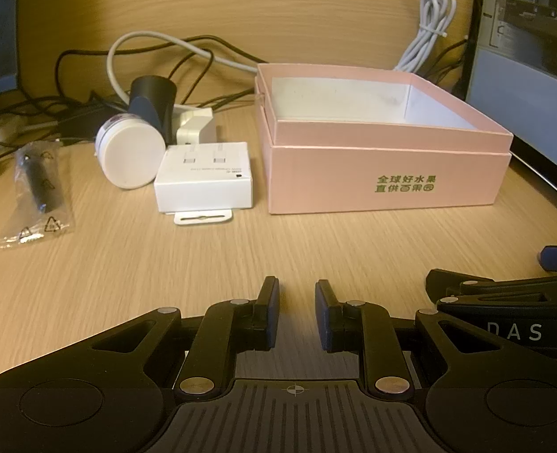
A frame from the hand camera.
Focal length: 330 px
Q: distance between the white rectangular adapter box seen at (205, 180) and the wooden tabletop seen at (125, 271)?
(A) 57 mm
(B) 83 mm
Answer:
(B)
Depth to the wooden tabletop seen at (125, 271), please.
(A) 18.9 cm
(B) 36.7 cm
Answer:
(A)
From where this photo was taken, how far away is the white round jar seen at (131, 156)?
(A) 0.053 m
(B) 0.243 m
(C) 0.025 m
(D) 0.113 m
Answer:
(B)
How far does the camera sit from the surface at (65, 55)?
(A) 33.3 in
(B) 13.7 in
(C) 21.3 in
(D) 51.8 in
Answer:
(B)
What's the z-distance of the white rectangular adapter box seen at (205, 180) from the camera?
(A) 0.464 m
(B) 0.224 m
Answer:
(B)
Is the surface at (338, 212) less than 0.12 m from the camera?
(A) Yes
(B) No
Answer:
(B)
